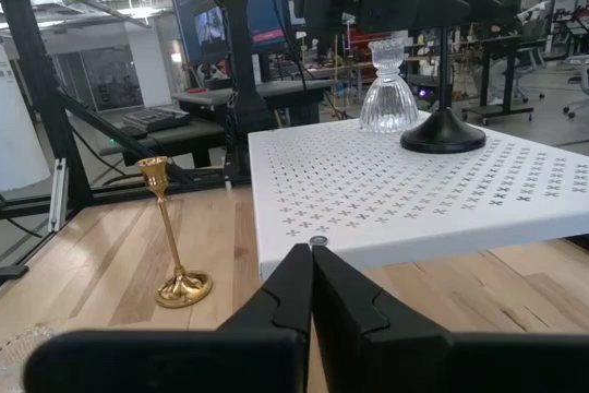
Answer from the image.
Q: Suppose the image is mirrored so that its top and bottom trade places. Is the gold holder near 185,288 then on the right or left side?
A: Left
Q: Compared with the right side of the image, does the left side show more or less of the black holder near 443,137?
A: Less
